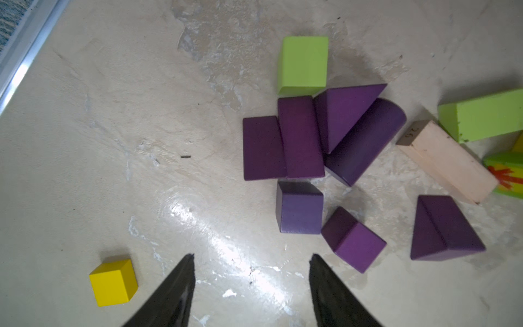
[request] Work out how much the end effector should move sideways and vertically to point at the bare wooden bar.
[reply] right: 6.0 inches, then up: 0.8 inches
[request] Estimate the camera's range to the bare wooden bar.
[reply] 5.6 inches
